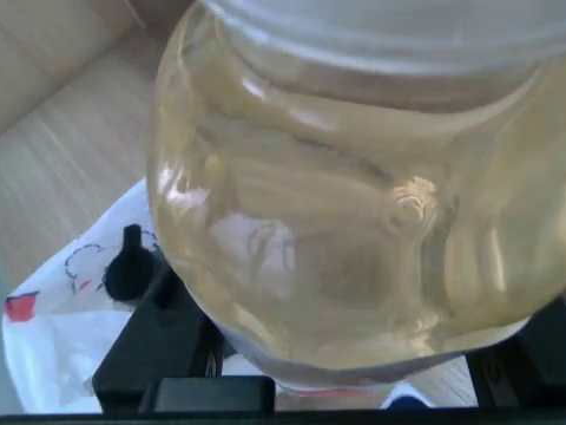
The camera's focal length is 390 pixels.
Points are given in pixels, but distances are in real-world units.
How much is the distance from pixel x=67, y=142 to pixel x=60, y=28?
My estimate is 16.6 cm.

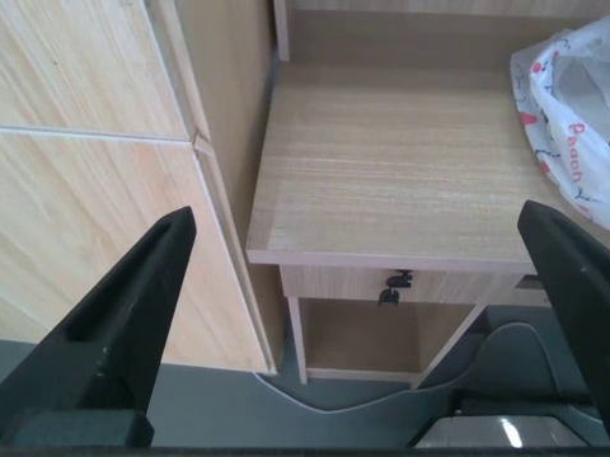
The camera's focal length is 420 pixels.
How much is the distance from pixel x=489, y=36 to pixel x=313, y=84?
My estimate is 30.6 cm.

